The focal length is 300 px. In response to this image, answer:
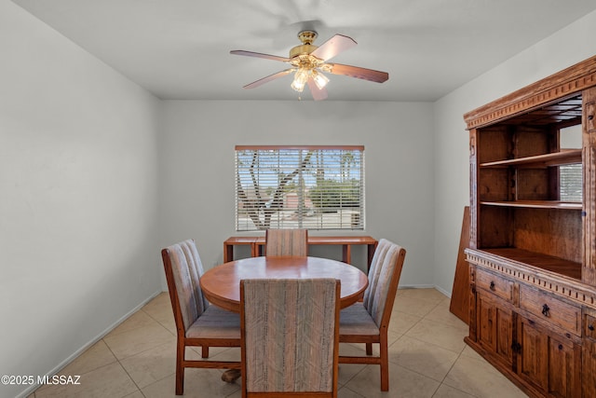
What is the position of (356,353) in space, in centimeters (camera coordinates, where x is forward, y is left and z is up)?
(245, -47, -125)

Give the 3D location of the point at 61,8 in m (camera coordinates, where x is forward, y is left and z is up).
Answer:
(1.96, 1.53, 1.23)

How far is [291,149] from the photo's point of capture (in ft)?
13.2

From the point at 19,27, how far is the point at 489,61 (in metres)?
3.64

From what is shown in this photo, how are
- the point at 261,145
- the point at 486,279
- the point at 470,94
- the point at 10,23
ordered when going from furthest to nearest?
1. the point at 261,145
2. the point at 470,94
3. the point at 486,279
4. the point at 10,23

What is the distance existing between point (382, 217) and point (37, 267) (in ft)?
11.5

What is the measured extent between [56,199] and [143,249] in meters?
1.43

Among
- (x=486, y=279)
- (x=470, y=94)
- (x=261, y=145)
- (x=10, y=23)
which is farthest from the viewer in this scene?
(x=261, y=145)

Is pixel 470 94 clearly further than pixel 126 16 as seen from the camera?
Yes

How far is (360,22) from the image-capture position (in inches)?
84.0

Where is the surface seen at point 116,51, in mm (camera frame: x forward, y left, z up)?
(2574, 1542, 1253)

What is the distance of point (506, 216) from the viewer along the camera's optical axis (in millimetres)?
2584

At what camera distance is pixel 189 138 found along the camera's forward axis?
3.92 metres

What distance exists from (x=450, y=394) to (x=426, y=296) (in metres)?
1.89

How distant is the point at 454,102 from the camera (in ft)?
11.7

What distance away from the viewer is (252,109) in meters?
3.95

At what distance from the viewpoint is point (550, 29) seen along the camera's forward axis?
2.22 meters

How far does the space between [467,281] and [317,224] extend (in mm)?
1850

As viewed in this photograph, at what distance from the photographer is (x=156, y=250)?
3.86 m

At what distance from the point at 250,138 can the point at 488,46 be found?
2.69 metres

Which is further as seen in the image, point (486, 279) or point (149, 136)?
point (149, 136)

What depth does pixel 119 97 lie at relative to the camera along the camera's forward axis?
9.98ft

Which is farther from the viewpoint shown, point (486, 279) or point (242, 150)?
point (242, 150)
